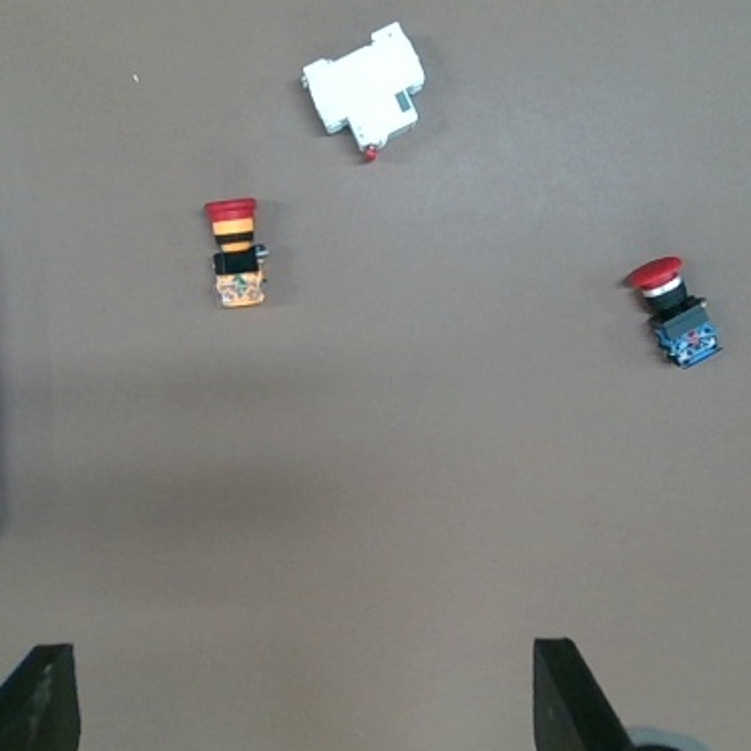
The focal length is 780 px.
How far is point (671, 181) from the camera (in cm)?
58.0
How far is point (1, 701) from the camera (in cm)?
12.5
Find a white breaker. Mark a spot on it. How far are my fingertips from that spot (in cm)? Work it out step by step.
Where the fingertips would meet: pixel (304, 655), depth ≈ 16.4 cm
White breaker: pixel (362, 89), depth ≈ 53.8 cm
Ahead = object depth − fingertip depth = 53.8 − 16.4 = 37.4 cm
Right of the fingertips ≈ 1.5 cm
Down from the fingertips ≈ -25.6 cm
Total distance = √(ahead² + right² + down²) = √(37.4² + 1.5² + (-25.6)²) = 45.3 cm
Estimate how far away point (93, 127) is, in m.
0.575
